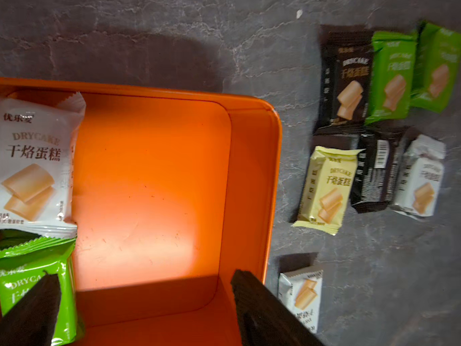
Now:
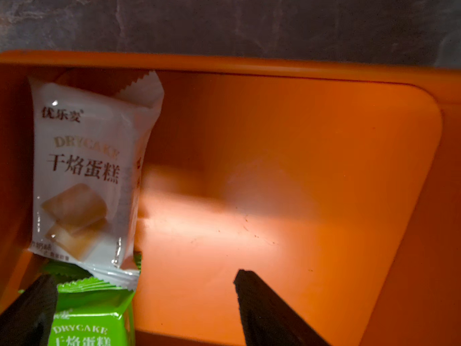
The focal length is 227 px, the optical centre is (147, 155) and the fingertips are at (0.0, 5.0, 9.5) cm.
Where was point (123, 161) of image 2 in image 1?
[63, 145]
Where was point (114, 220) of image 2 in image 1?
[58, 186]
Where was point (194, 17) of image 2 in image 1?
[101, 62]
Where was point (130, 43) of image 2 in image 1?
[60, 75]
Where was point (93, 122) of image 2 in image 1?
[40, 122]
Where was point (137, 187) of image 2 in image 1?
[72, 164]
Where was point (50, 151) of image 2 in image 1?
[9, 143]
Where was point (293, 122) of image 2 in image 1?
[162, 123]
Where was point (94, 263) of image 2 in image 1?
[43, 221]
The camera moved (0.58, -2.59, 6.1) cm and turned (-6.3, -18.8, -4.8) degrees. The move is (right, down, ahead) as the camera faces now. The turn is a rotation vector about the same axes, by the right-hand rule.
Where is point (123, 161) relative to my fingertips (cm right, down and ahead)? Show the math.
In image 1: (63, 145)
Lens distortion: small
Without the rotation = (63, 145) rotated by (6.3, 18.8, 4.8) degrees = (143, 117)
Shift in y = 117 - 161 = -44 px
Pixels from centre = 117 - 155 = -38 px
Depth = (focal length * move down - pixels from centre * move ahead) / shift = (227 * (-2.59) - (-38) * 6.1) / (-44) = (-587.93 - (-231.8)) / (-44) = -356.13 / (-44) = 8.1 cm
Right of the camera = (x - centre x) * depth / focal length = (123 - 147) * 8.1 / 227 = -0.9 cm
Down from the camera = (y - centre y) * depth / focal length = (161 - 155) * 8.1 / 227 = 0.2 cm
Offset = (right, down, depth) - fingertips = (-0.9, 0.2, 8.1) - (0.0, 5.0, 9.5) = (-0.9, -4.8, -1.4) cm
Would the fingertips close on that exact spot? no
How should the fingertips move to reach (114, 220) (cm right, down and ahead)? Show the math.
In image 1: (58, 186)
Lens distortion: small
Without the rotation = (58, 186) rotated by (6.3, 18.8, 4.8) degrees = (136, 155)
Shift in y = 155 - 220 = -65 px
Pixels from centre = 155 - 155 = 0 px
Depth = (focal length * move down - pixels from centre * move ahead) / shift = (227 * (-2.59) - 0 * 6.1) / (-65) = (-587.93 - 0) / (-65) = -587.93 / (-65) = 9.0 cm
Right of the camera ≈ -1.3 cm
Down from the camera ≈ 2.4 cm
Offset = (right, down, depth) - fingertips = (-1.3, 2.4, 9.0) - (0.0, 5.0, 9.5) = (-1.3, -2.6, -0.5) cm
Would the fingertips close on that exact spot? no
